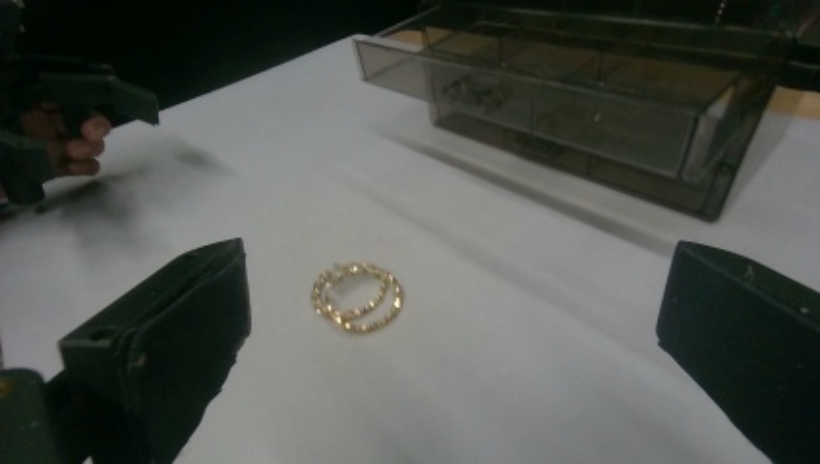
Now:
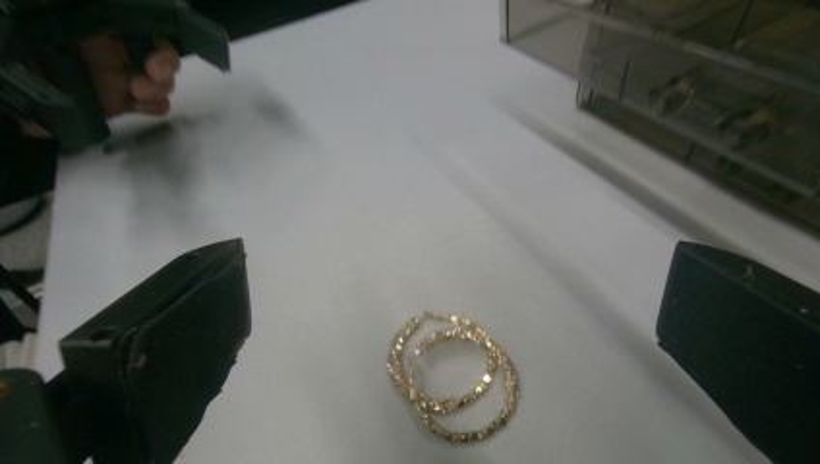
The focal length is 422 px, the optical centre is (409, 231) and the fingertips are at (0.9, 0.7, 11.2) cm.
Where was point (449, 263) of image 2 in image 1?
[349, 234]
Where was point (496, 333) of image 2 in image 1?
[386, 268]
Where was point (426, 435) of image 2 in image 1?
[340, 334]
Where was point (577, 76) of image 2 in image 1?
[424, 98]
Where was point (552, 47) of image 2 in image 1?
[401, 81]
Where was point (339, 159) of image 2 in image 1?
[257, 183]
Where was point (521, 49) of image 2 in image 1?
[379, 85]
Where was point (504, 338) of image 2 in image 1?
[392, 270]
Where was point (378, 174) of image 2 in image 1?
[289, 189]
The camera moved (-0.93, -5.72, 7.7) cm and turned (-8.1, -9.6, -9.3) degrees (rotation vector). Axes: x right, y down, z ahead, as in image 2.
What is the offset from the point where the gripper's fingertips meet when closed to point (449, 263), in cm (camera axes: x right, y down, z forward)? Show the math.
In image 1: (349, 234)
Lens distortion: small
Corrected for the turn = (349, 234) rotated by (8.1, 9.6, 9.3) degrees = (425, 170)
Disparity in y = 170 - 263 = -93 px
Pixels from centre = 170 - 231 = -61 px
Depth = (focal length * move down - pixels from centre * move ahead) / disparity = (422 * (-5.72) - (-61) * 7.7) / (-93) = (-2413.84 - (-469.7)) / (-93) = -1944.14 / (-93) = 20.9 cm
Right of the camera = (x - centre x) * depth / focal length = (449 - 409) * 20.9 / 422 = 2.0 cm
Down from the camera = (y - centre y) * depth / focal length = (263 - 231) * 20.9 / 422 = 1.6 cm
From the fingertips = (right, down, depth) - fingertips = (2.0, 1.6, 20.9) - (0.9, 0.7, 11.2) = (1.1, 0.9, 9.7) cm
Between the fingers? no
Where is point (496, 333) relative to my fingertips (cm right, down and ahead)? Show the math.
In image 1: (386, 268)
Lens distortion: small
Corrected for the turn = (386, 268) rotated by (8.1, 9.6, 9.3) degrees = (456, 210)
Disparity in y = 210 - 333 = -123 px
Pixels from centre = 210 - 231 = -21 px
Depth = (focal length * move down - pixels from centre * move ahead) / disparity = (422 * (-5.72) - (-21) * 7.7) / (-123) = (-2413.84 - (-161.7)) / (-123) = -2252.14 / (-123) = 18.3 cm
Right of the camera = (x - centre x) * depth / focal length = (496 - 409) * 18.3 / 422 = 3.8 cm
Down from the camera = (y - centre y) * depth / focal length = (333 - 231) * 18.3 / 422 = 4.4 cm
From the fingertips = (right, down, depth) - fingertips = (3.8, 4.4, 18.3) - (0.9, 0.7, 11.2) = (2.9, 3.7, 7.1) cm
Between the fingers? no
